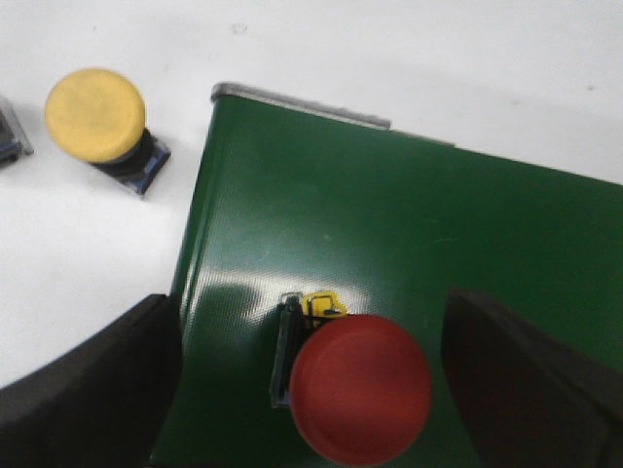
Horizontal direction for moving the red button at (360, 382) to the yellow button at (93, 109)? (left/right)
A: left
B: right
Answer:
A: left
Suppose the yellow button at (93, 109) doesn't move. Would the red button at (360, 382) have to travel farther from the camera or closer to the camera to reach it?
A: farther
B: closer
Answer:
A: farther
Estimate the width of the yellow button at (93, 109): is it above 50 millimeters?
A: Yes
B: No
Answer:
B: No
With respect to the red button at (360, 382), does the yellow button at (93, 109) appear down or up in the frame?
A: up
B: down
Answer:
A: up
